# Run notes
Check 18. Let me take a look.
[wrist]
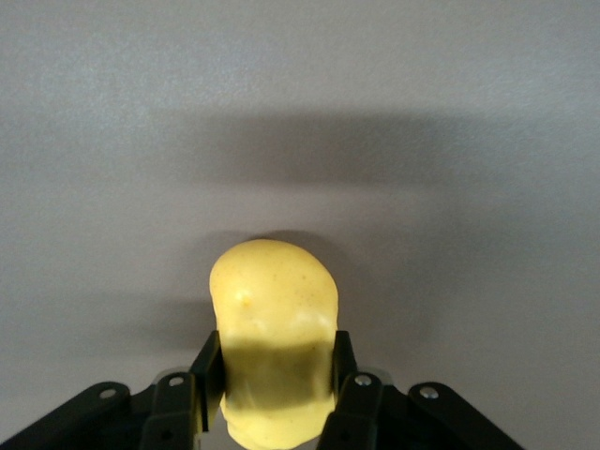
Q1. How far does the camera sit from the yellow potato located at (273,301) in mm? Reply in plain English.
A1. The depth of the yellow potato located at (273,301) is 134 mm.

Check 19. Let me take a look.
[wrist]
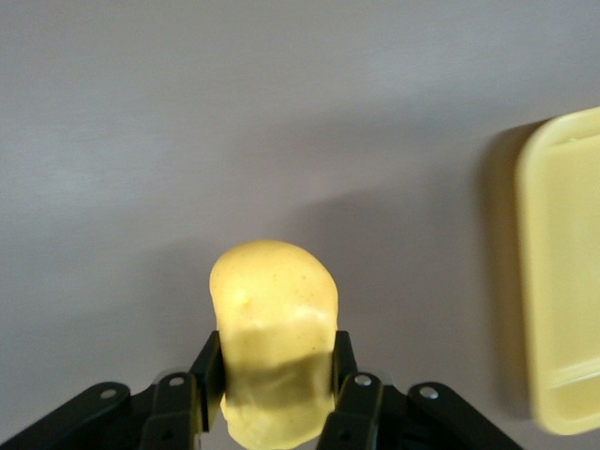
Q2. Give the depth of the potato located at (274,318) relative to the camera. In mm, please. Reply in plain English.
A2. The z-distance from the camera to the potato located at (274,318) is 125 mm.

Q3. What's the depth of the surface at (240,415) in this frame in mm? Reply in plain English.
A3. Seen from the camera, the surface at (240,415) lies at a depth of 135 mm.

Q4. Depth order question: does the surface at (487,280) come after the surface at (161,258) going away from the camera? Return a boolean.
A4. True

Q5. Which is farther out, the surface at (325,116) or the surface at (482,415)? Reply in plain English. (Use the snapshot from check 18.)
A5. In terms of distance to the camera, between the surface at (325,116) and the surface at (482,415) the larger belongs to the surface at (325,116).

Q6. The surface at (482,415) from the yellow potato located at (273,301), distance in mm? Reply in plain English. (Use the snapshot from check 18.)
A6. The direct distance between the surface at (482,415) and the yellow potato located at (273,301) works out to 74 mm.

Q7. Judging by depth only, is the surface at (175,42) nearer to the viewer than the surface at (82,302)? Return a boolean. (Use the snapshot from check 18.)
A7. True

